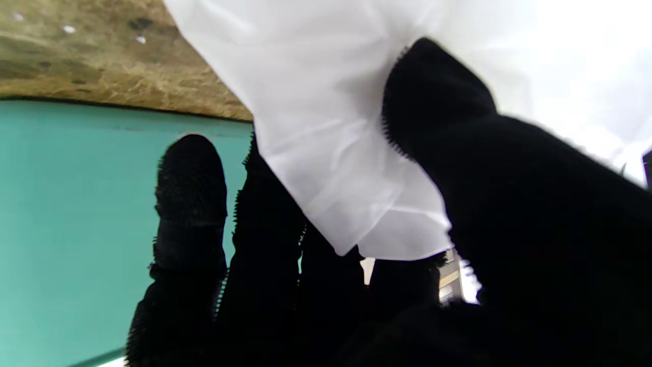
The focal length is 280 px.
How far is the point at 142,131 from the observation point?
0.181 metres

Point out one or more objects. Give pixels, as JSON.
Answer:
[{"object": "white glove", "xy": [331, 127]}]

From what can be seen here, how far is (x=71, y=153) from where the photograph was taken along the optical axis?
15.6 centimetres

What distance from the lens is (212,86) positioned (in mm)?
175

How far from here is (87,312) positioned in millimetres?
148

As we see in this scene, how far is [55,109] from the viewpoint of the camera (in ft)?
0.507

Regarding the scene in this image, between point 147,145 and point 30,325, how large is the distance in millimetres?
112

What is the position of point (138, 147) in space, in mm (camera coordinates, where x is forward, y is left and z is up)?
(178, 115, 22)

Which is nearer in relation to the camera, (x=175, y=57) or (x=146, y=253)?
(x=175, y=57)

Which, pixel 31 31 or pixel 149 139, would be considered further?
pixel 149 139

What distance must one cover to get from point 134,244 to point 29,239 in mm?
47

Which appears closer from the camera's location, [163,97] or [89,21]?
[89,21]

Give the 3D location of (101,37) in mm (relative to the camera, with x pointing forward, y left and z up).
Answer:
(115, 90, 60)

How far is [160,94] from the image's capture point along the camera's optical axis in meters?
0.174

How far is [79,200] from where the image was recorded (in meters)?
0.155

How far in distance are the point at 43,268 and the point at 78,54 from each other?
0.359ft

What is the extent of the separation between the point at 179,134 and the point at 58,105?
0.212ft

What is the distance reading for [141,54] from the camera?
0.131 m
